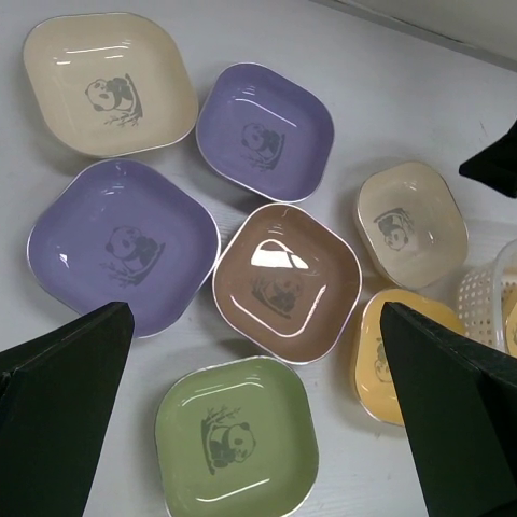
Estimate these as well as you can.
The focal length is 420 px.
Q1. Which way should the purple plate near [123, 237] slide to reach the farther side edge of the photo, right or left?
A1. right

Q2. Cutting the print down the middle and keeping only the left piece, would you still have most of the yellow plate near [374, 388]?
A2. no

